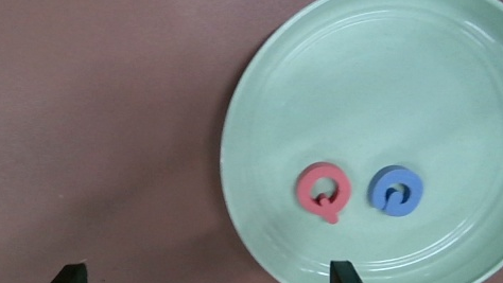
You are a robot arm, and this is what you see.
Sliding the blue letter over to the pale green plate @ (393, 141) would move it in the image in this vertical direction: up.
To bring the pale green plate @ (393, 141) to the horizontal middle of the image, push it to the left.
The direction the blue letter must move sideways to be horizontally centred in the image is left.
